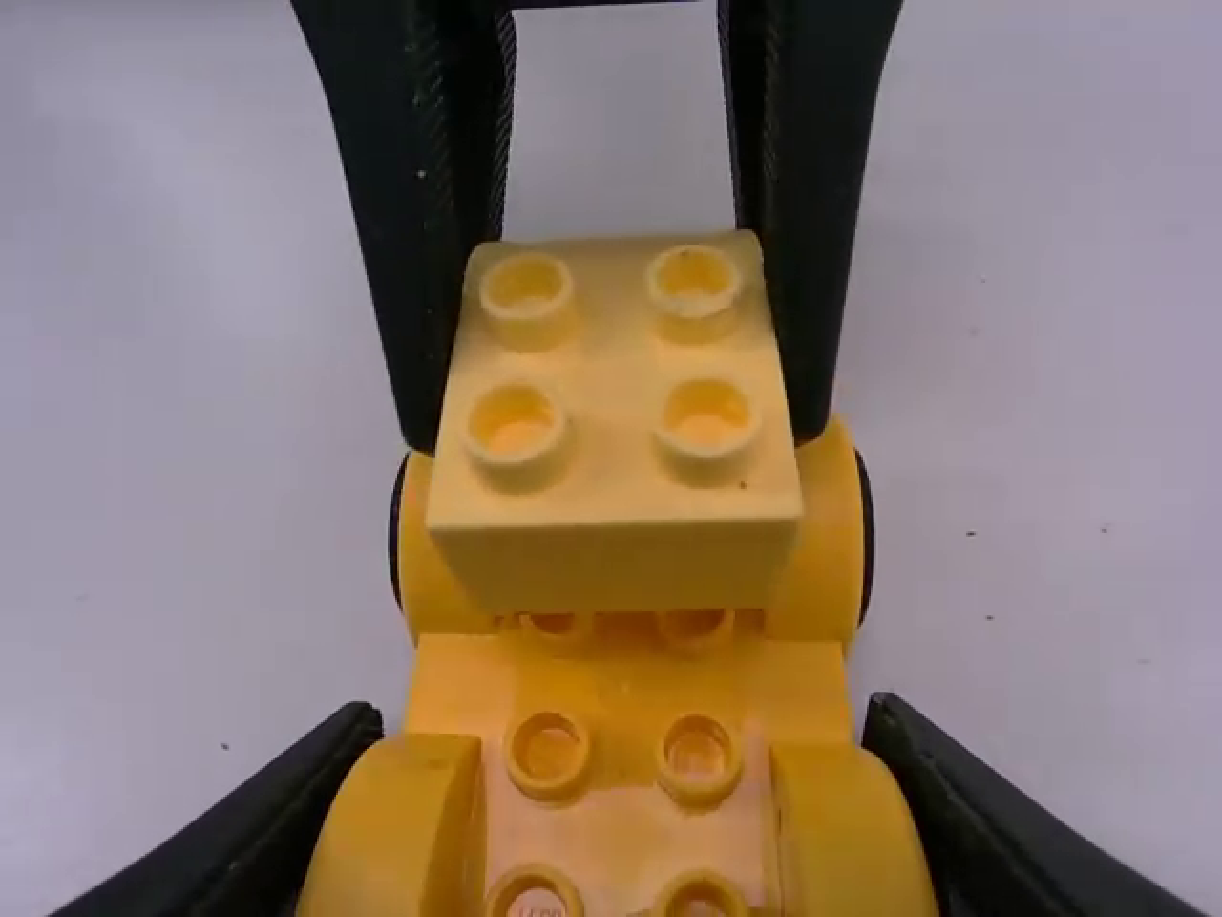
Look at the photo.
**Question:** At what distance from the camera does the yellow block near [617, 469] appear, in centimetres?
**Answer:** 6.6

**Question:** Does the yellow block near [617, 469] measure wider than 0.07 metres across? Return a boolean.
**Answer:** false

